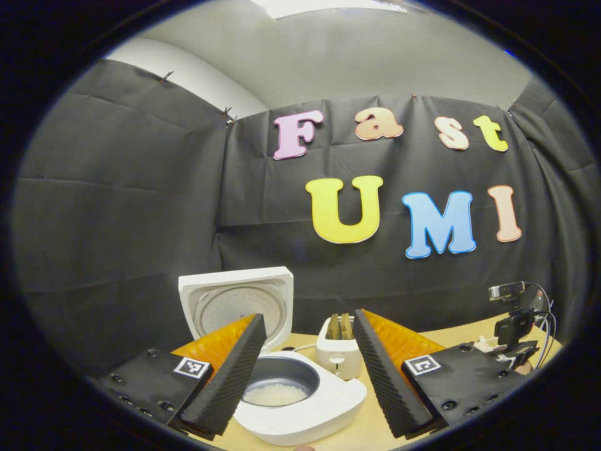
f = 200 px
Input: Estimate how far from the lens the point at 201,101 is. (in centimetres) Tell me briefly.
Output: Roughly 97.3 centimetres.
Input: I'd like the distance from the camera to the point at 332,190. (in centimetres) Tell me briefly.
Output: Roughly 93.8 centimetres from the viewpoint.
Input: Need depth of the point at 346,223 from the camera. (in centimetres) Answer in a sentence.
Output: The point at 346,223 sits about 90.9 centimetres away.
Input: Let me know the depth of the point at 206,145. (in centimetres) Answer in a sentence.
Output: The depth is 105.0 centimetres.
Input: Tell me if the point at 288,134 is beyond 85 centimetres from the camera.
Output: yes
